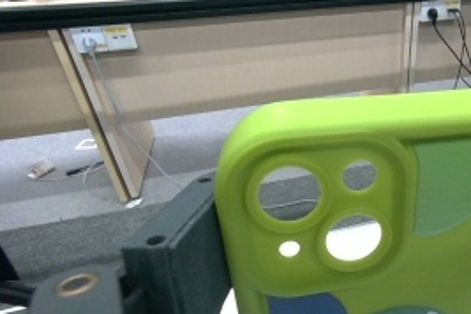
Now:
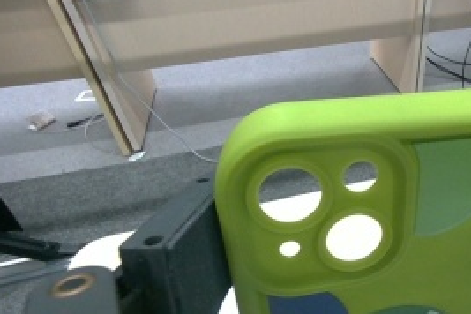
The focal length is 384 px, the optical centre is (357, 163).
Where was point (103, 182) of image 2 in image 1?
[100, 229]
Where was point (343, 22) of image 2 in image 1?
[334, 75]
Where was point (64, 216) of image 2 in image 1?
[60, 263]
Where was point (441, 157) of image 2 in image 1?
moved
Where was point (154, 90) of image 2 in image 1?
[152, 139]
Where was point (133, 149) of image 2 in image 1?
[130, 196]
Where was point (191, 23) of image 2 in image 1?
[192, 78]
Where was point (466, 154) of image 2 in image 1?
moved
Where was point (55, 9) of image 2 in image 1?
[67, 67]
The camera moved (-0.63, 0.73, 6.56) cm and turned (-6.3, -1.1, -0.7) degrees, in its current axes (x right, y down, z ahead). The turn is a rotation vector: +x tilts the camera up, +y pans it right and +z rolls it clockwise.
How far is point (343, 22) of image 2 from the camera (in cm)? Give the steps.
Match in image 1: (334, 75)
Lens distortion: small
Corrected for the turn = (334, 75) rotated by (6.3, 1.1, 0.7) degrees = (342, 29)
Parallax in y = 29 - 22 = 7 px, too small to triangulate
Depth ≈ 145.9 cm
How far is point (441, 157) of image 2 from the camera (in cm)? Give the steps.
Match in image 1: it moved, so can't triangulate
Depth ≈ 8.2 cm
